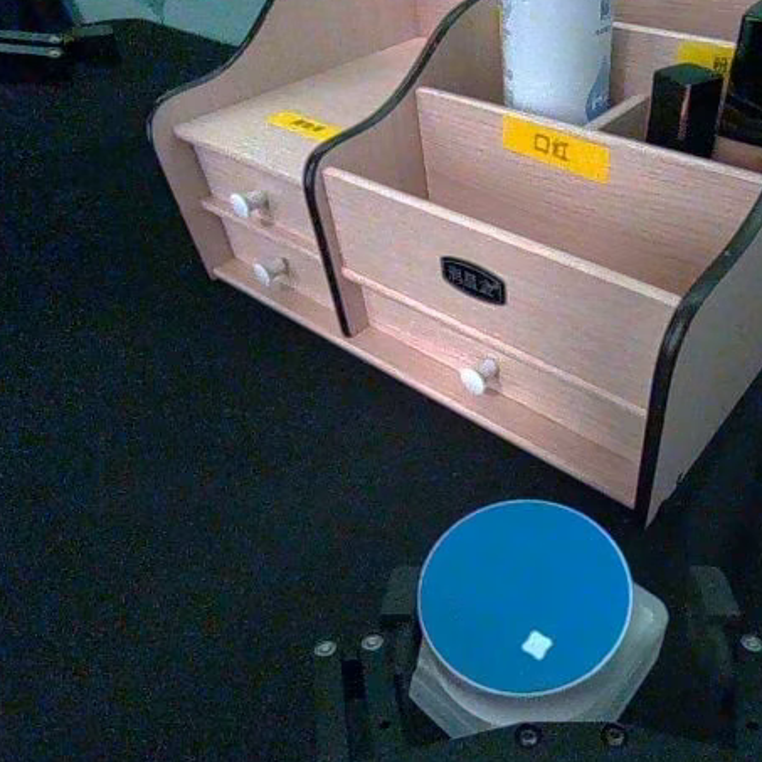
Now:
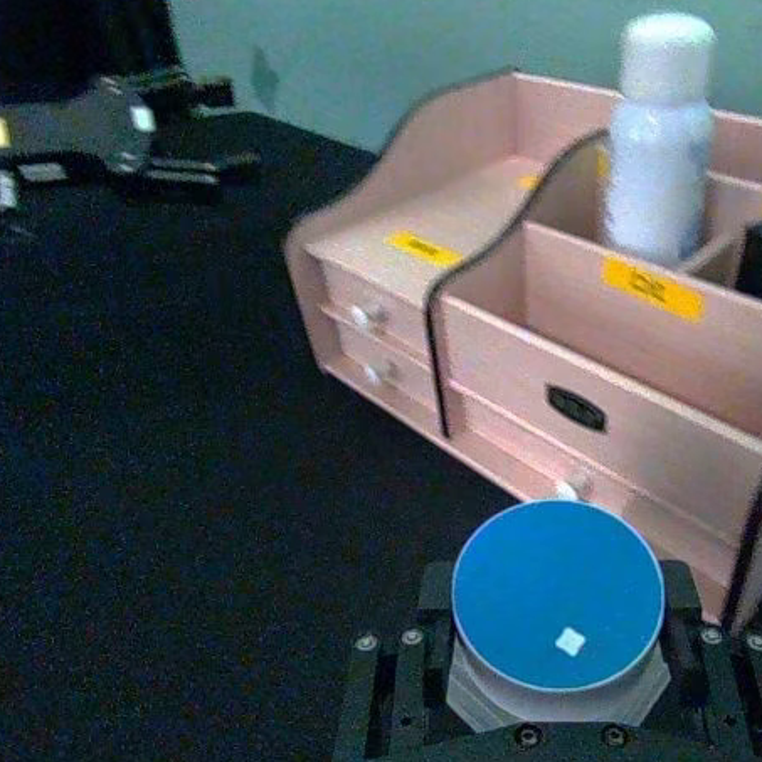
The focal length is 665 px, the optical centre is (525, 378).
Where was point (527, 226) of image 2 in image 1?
[419, 92]
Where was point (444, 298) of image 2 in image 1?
[326, 170]
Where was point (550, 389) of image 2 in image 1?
[446, 261]
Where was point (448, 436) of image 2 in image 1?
[349, 335]
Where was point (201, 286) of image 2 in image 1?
[77, 197]
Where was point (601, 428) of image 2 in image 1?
[502, 299]
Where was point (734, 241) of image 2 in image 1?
[645, 99]
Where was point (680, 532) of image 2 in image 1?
[593, 412]
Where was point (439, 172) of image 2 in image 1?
[330, 50]
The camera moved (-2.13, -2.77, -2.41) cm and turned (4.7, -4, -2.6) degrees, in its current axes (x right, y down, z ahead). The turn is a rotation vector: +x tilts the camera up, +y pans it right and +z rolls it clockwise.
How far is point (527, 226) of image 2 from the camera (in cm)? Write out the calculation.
In image 1: (419, 92)
Lens distortion: small
Without the rotation = (419, 92) rotated by (-4.7, 4, 2.6) degrees = (480, 153)
Shift in y = 153 − 226 = -73 px
Pixels from centre = 153 − 378 = -225 px
Depth = (focal length × move down − pixels from centre × move ahead) / shift = (665 × (-2.77) − (-225) × (-2.41)) / (-73) = (-1842.05 − 542.25) / (-73) = -2384.3 / (-73) = 32.7 cm
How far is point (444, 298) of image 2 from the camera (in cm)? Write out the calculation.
In image 1: (326, 170)
Lens distortion: small
Without the rotation = (326, 170) rotated by (-4.7, 4, 2.6) degrees = (387, 224)
Shift in y = 224 − 298 = -74 px
Pixels from centre = 224 − 378 = -154 px
Depth = (focal length × move down − pixels from centre × move ahead) / shift = (665 × (-2.77) − (-154) × (-2.41)) / (-74) = (-1842.05 − 371.14) / (-74) = -2213.19 / (-74) = 29.9 cm
